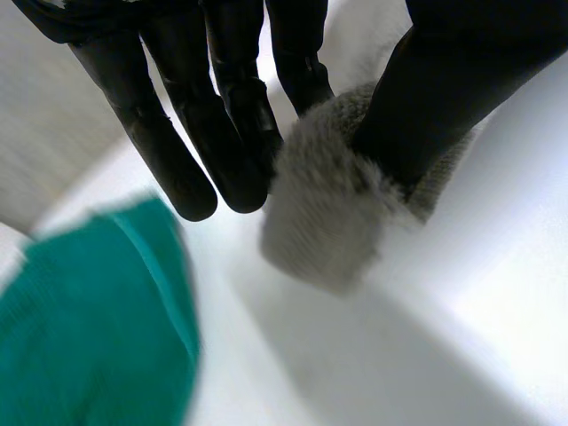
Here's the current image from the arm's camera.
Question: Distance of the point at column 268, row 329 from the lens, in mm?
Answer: Its depth is about 227 millimeters.

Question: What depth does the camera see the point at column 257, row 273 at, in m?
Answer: About 0.261 meters.

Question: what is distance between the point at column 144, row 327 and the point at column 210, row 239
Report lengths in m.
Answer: The distance is about 0.089 meters.

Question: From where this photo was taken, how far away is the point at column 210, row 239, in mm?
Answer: Around 306 millimeters.

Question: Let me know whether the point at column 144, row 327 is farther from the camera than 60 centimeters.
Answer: nope

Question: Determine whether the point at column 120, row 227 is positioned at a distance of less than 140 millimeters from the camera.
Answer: nope

